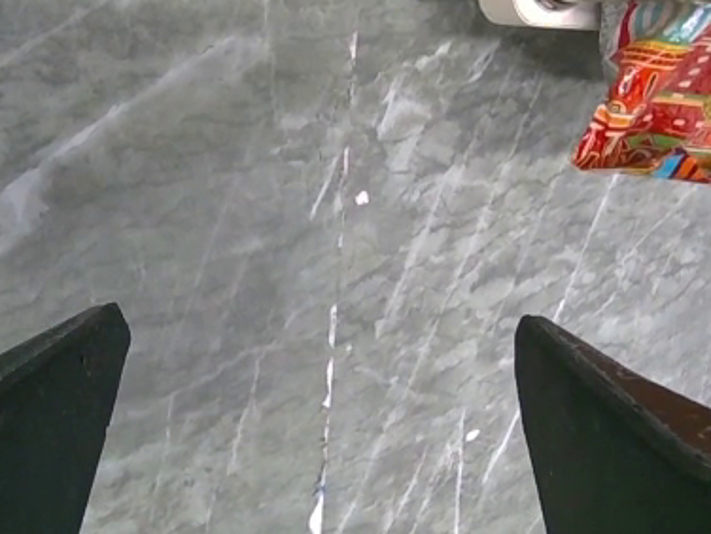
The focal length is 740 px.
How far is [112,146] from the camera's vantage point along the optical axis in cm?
22.4

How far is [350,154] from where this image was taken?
274 mm

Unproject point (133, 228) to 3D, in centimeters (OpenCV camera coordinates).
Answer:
(-7.1, -1.3, 23.5)

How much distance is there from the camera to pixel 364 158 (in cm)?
27.8

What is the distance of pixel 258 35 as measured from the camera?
9.42 inches

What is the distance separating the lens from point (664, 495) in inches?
3.18

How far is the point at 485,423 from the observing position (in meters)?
0.363

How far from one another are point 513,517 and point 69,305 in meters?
0.271

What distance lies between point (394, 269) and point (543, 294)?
96 mm

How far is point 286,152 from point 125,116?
0.058 m

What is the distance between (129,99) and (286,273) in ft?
0.281

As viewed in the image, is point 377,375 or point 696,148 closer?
point 696,148

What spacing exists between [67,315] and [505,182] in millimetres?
189

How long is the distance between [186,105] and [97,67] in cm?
3.0

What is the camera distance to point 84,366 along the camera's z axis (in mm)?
128

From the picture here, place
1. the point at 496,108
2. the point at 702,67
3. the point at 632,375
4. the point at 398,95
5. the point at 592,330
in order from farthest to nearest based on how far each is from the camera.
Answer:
the point at 592,330, the point at 496,108, the point at 398,95, the point at 702,67, the point at 632,375

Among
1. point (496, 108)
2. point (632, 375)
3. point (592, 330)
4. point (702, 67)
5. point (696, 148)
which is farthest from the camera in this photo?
point (592, 330)

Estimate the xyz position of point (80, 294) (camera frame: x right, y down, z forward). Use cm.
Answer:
(-8.7, 0.9, 23.2)

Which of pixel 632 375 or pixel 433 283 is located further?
pixel 433 283

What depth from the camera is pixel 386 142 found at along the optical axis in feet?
0.922

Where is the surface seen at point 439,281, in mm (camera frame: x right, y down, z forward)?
(36, 6, 318)

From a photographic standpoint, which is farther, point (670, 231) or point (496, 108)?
point (670, 231)

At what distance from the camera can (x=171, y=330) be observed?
25.4 centimetres
